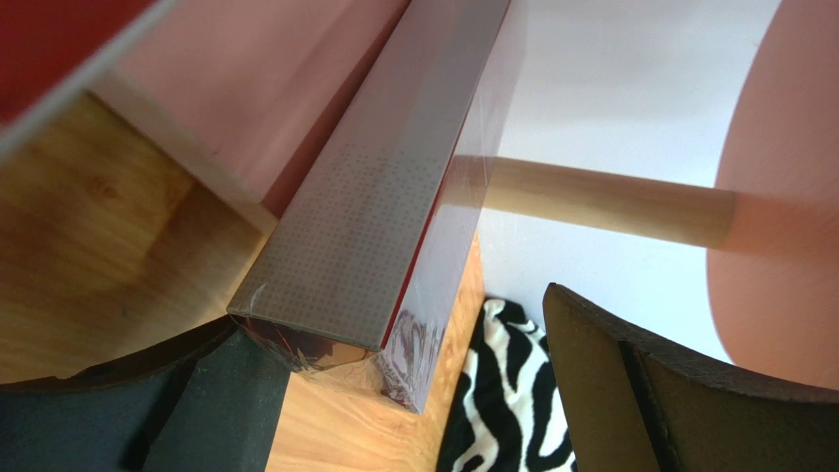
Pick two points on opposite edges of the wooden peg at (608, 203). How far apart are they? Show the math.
Physical size ≈ 2.8 cm
Opposite edges: (605, 229), (613, 174)
Apparent size = sqrt((613 - 605)^2 + (229 - 174)^2) = 56 px
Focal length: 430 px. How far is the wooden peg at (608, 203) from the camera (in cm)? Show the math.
Distance = focal length * physical size / apparent size = 430 * 2.8 / 56 = 21.5 cm
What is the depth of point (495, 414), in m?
0.641
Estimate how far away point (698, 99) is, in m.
0.307
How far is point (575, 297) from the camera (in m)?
0.128
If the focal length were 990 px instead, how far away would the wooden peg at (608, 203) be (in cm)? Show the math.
Distance = focal length * physical size / apparent size = 990 * 2.8 / 56 = 49.5 cm
